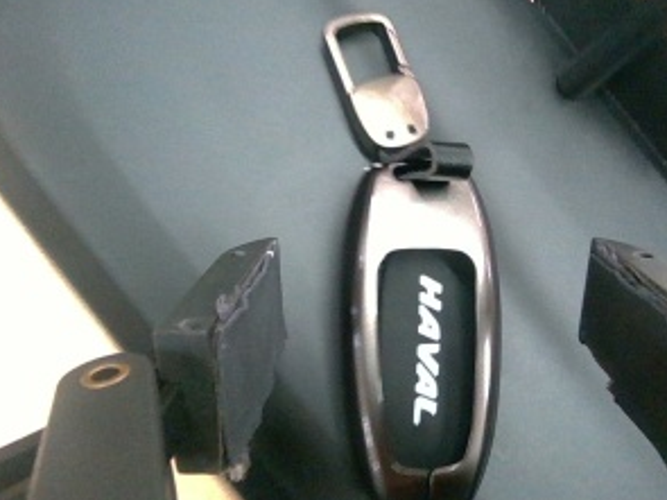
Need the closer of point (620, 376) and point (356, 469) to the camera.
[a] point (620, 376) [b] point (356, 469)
a
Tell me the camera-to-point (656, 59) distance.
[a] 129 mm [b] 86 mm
a
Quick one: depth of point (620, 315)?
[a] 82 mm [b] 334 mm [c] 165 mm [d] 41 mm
a
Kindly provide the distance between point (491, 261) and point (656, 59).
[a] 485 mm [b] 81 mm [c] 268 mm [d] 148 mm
b
